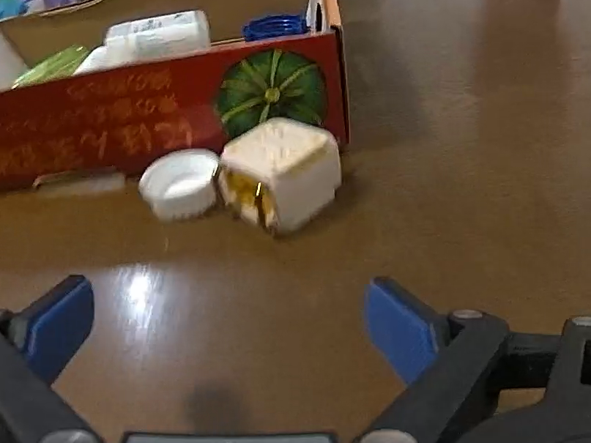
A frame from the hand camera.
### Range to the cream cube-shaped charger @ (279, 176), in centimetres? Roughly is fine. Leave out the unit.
23

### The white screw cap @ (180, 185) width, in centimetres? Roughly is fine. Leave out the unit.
4

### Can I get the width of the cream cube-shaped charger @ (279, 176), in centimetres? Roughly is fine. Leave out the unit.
6

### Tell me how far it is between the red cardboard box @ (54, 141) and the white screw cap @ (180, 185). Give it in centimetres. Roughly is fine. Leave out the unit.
9

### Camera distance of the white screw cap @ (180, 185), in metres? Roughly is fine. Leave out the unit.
0.27

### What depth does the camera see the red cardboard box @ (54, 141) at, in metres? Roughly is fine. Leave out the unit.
0.30

